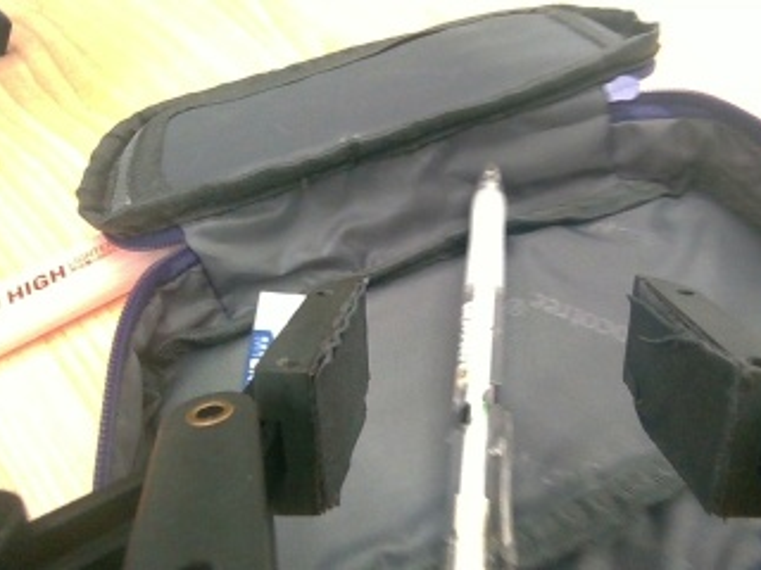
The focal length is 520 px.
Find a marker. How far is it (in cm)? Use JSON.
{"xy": [46, 295], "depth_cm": 17.3}
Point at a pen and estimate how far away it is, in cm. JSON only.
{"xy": [481, 357], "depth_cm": 14.0}
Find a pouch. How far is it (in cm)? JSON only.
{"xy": [686, 238], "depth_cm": 17.7}
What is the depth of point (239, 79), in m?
0.237
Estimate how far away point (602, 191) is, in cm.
19.3
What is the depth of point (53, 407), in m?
0.164
